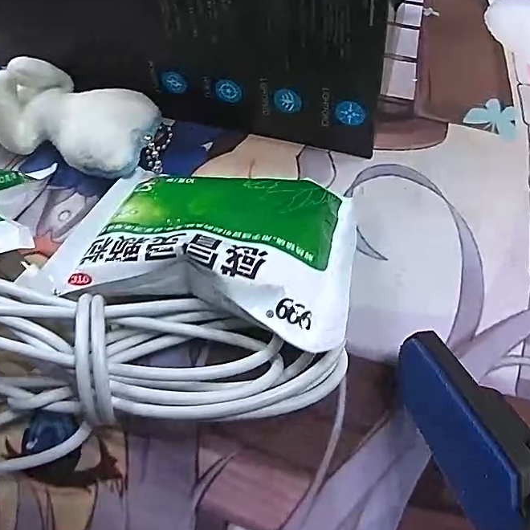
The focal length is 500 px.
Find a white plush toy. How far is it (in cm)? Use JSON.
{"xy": [26, 106], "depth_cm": 17.9}
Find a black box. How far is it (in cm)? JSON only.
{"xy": [236, 37], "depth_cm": 15.5}
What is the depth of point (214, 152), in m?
0.18
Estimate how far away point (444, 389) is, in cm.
8.6
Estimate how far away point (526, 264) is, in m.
0.13
